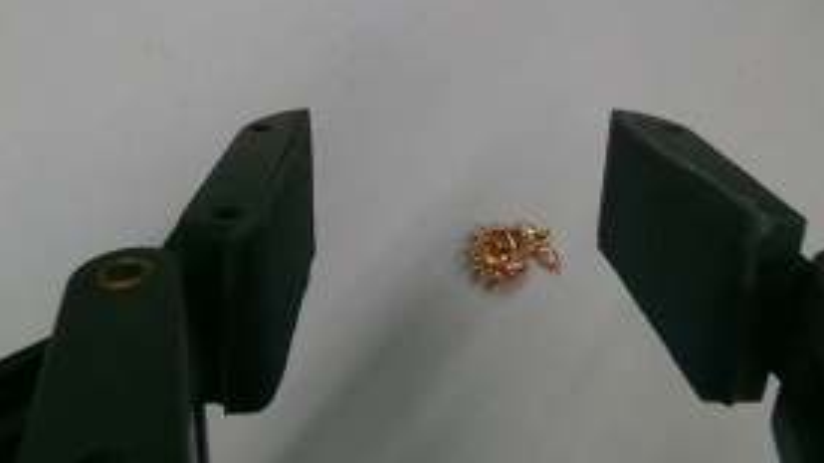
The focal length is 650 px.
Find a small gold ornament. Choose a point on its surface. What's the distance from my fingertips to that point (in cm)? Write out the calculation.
Where the fingertips would meet: pixel (470, 198), depth ≈ 11.4 cm
Small gold ornament: pixel (500, 243), depth ≈ 14.8 cm
Ahead = object depth - fingertip depth = 14.8 - 11.4 = 3.4 cm
Right of the fingertips ≈ 1.0 cm
Down from the fingertips ≈ 1.2 cm
Distance = √(ahead² + right² + down²) = √(3.4² + 1.0² + 1.2²) = 3.7 cm
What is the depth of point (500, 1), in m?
0.185
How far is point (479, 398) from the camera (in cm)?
13.2
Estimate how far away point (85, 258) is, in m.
0.135
